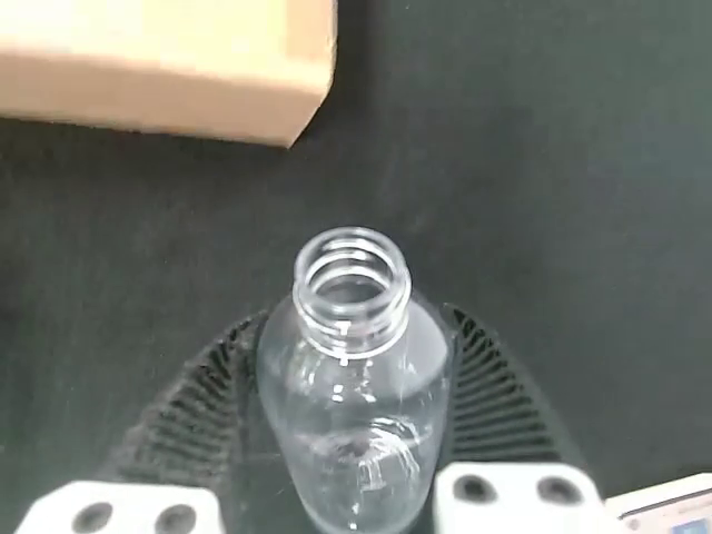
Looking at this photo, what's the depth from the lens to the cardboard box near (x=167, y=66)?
5.3 in
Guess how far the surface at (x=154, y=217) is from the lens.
7.0 in
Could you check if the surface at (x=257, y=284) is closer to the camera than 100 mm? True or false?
false
